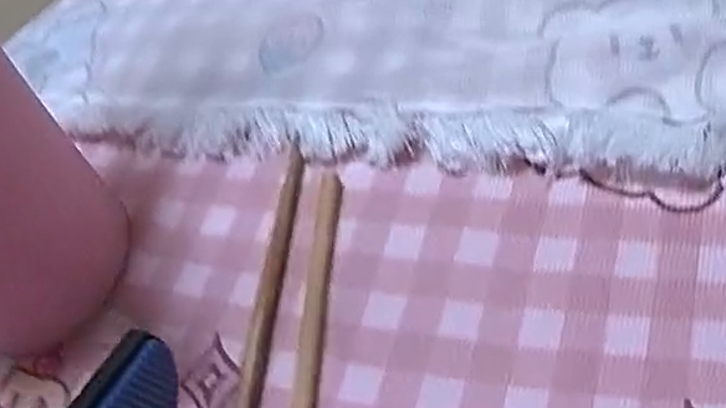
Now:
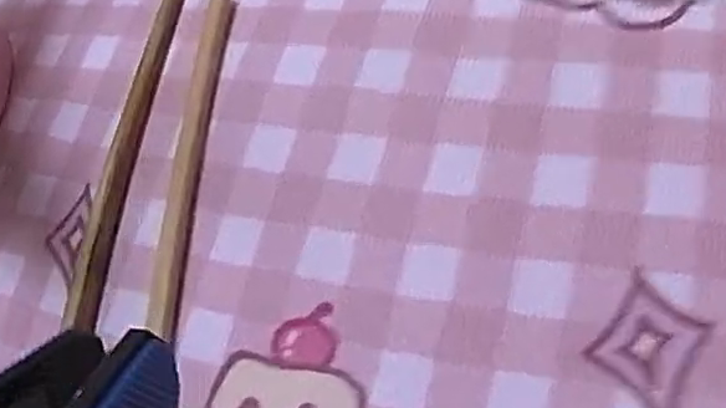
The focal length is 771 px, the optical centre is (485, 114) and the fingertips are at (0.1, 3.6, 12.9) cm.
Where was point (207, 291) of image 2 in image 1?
out of view
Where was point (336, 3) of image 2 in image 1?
[432, 188]
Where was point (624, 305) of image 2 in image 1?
out of view
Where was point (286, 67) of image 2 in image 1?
[394, 243]
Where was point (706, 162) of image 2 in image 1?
out of view
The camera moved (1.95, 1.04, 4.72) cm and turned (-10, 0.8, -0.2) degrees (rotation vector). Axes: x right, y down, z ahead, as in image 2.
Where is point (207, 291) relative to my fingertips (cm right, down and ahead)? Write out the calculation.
In image 1: out of view, so can't triangulate
Depth by eye ≈ 16.7 cm
Right of the camera ≈ -6.5 cm
Down from the camera ≈ 4.1 cm
From the fingertips = (right, down, depth) - fingertips = (-6.5, 4.1, 16.7) - (0.1, 3.6, 12.9) = (-6.6, 0.5, 3.8) cm
Would closing now pinch that exact spot? no
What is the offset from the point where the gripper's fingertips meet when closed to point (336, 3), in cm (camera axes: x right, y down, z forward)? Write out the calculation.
In image 1: (432, 188)
Lens distortion: small
With the camera's turn undone = (432, 188) rotated by (10, -0.8, 0.2) degrees = (421, 53)
Disparity in x = 421 - 336 = 85 px
Pixels from centre = 421 - 485 = -64 px
Depth = (focal length × move right - pixels from centre × move ahead) / disparity = (771 × 1.95 - (-64) × 4.72) / 85 = (1503.45 - (-302.08)) / 85 = 1805.53 / 85 = 21.2 cm
Right of the camera = (x - centre x) × depth / focal length = (336 - 485) × 21.2 / 771 = -4.1 cm
Down from the camera = (y - centre y) × depth / focal length = (3 - 114) × 21.2 / 771 = -3.1 cm
From the fingertips = (right, down, depth) - fingertips = (-4.1, -3.1, 21.2) - (0.1, 3.6, 12.9) = (-4.2, -6.7, 8.3) cm
Would closing now pinch that exact spot? no
